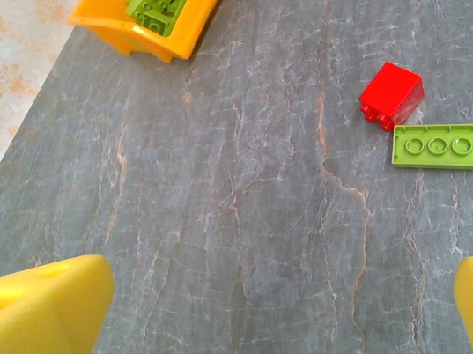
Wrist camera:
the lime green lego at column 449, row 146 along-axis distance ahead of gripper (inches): 6.3
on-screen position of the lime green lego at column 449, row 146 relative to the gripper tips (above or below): above
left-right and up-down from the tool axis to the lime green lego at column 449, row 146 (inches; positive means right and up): [4.8, -1.6]
